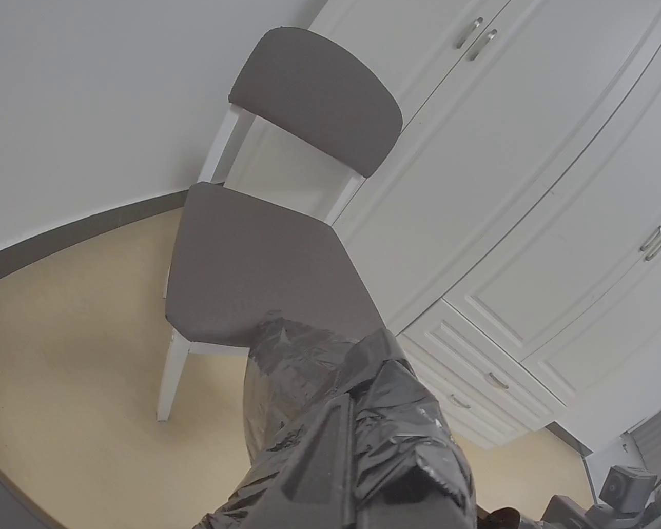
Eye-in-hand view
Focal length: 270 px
(1) Find the real distance, not the image one, between pixel (151, 355) and pixel (463, 85). (in cm) Just the number.
Solution: 108.8
(2) Find the real distance, not the image one, between pixel (347, 213) and pixel (149, 317). (in cm) Just the number.
Solution: 69.1
(3) Find the real distance, not the image one, between pixel (225, 435) and pixel (504, 79). (in cm) Just the number.
Solution: 114.1
(4) Give the range difference of pixel (151, 355) relative to pixel (463, 85). (in cm) Just the number.
Solution: 14.6
(5) How far from the camera would you say pixel (225, 435) is (cm)? Just the number.
Solution: 60.0
(6) Which of pixel (504, 79) and pixel (149, 317) is at the greater distance from the camera?
Solution: pixel (149, 317)
(7) In this photo, does pixel (226, 432) lie less than 100 centimetres from the point the shot was taken from?
Solution: yep
(8) Looking at this photo, what's the depth of pixel (347, 213) (cm)? Just the number.
Solution: 75.8
